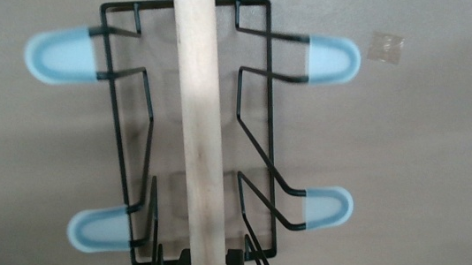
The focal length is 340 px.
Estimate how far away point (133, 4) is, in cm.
27.2
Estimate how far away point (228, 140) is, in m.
0.305
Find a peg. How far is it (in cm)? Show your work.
Location: (58, 57)
Edge pixels: (25, 61), (94, 53)
Span in pixels = sqrt((94 - 25)^2 + (61 - 53)^2) = 69 px
Physical span: about 2.5 cm
Distance = focal length * physical span / span in pixels = 340 * 2.5 / 69 = 12.3 cm
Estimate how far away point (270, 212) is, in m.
0.324
